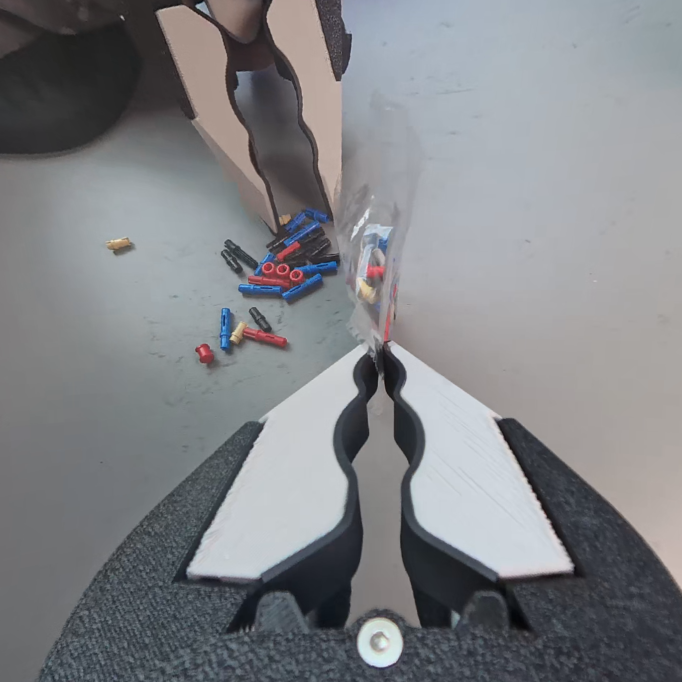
The range from the camera to the spot at pixel [514, 584] is 5.6 centimetres.
The spot at pixel [21, 109] and the spot at pixel [514, 584] are 38.5 centimetres apart.
The range from the camera to the spot at pixel [220, 602] is 5.8 centimetres.
